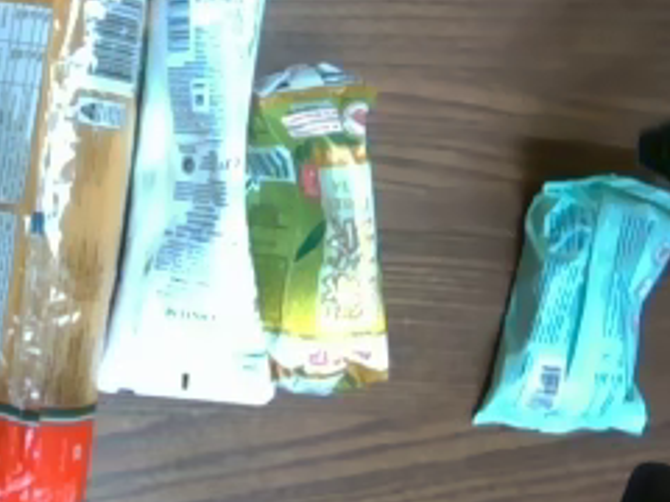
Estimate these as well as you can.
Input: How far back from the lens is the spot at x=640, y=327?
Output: 51.0 cm
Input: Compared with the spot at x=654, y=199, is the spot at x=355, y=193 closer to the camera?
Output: Yep
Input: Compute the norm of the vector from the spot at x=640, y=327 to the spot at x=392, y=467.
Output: 15.0 cm
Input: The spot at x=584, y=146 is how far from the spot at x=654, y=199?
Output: 4.9 cm
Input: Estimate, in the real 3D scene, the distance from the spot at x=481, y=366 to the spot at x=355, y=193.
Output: 13.7 cm
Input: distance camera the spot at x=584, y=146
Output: 49.1 cm
